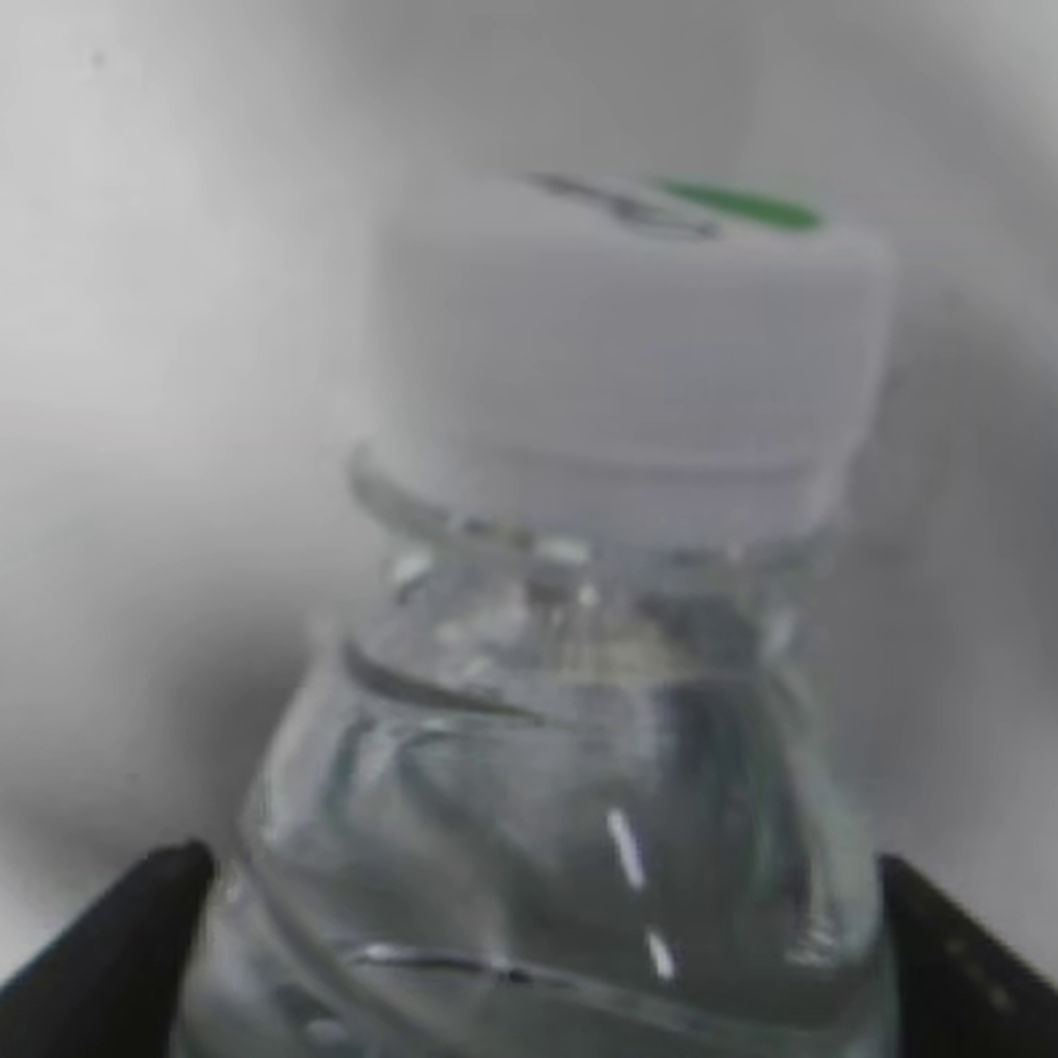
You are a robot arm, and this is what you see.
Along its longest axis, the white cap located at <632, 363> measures 4.5 centimeters.
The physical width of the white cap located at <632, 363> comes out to 3.1 centimeters.
